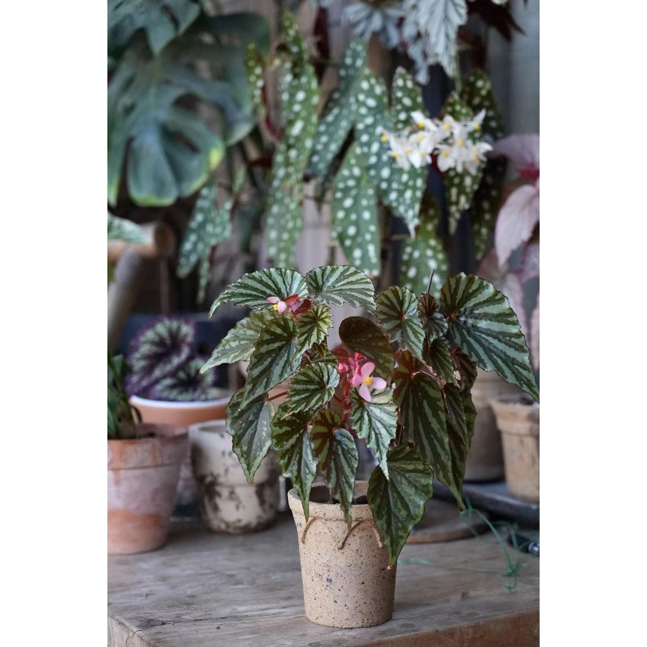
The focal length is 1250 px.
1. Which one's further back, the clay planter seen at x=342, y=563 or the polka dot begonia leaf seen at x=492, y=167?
polka dot begonia leaf
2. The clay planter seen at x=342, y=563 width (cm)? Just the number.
9
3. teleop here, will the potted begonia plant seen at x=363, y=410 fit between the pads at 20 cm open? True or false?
False
